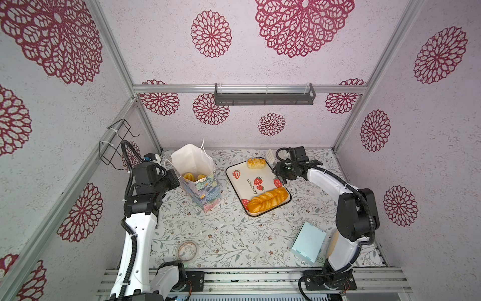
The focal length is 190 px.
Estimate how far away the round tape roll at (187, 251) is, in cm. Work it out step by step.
Actual span ≈ 8.4 cm
Edges: (187, 241), (187, 261)
Span in the image = 261 − 241 = 20 px
Depth = focal length × actual span ÷ span in the image = 190 × 8.4 ÷ 20 = 79.8 cm
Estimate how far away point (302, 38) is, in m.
0.793
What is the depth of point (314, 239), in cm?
83.9
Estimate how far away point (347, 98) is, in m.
1.017
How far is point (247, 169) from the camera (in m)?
1.128
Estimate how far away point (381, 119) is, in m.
0.897
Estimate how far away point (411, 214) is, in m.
0.745
